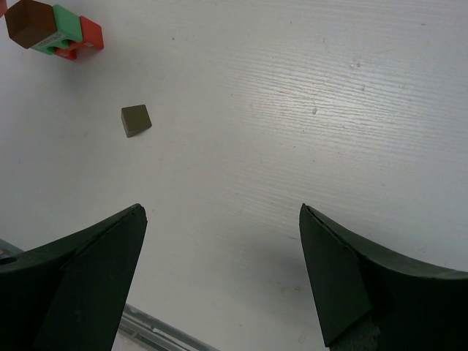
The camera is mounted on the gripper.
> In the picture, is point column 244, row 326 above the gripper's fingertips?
No
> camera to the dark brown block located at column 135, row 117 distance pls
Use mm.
341
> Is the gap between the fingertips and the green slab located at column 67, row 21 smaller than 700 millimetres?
Yes
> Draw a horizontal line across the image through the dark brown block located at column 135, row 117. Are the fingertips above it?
No
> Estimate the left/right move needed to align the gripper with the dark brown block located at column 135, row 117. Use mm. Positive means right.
-113
